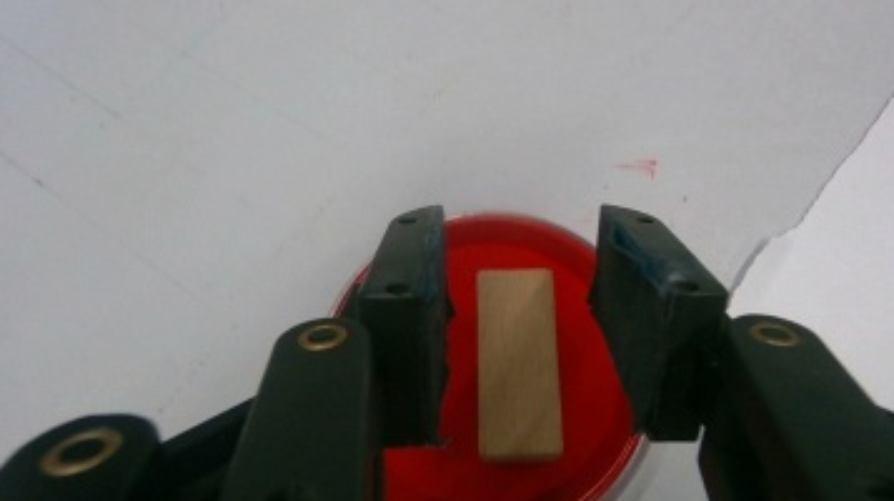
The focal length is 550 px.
Tell me how far into the scene the small wooden block at pixel (522, 364) sits, measured from the camera. Answer in a sentence. -> The small wooden block at pixel (522, 364) appears at a camera distance of 0.099 meters.
What's the small wooden block at pixel (522, 364)'s width? Answer in a sentence. -> To grasp the small wooden block at pixel (522, 364), the gripper must open about 0.014 meters.
Tell me how long the small wooden block at pixel (522, 364) is, end to end. Answer in a sentence. -> The real-world length of the small wooden block at pixel (522, 364) comes to approximately 0.036 meters.
How far is the round red ink dish at pixel (514, 497) from me, looking through this camera? Answer in a sentence. -> From where the picture was taken, the round red ink dish at pixel (514, 497) is about 0.115 meters away.
Give an estimate of the distance between the round red ink dish at pixel (514, 497) and the small wooden block at pixel (522, 364). Answer in a sentence. -> Between the round red ink dish at pixel (514, 497) and the small wooden block at pixel (522, 364), the distance is 0.034 meters.
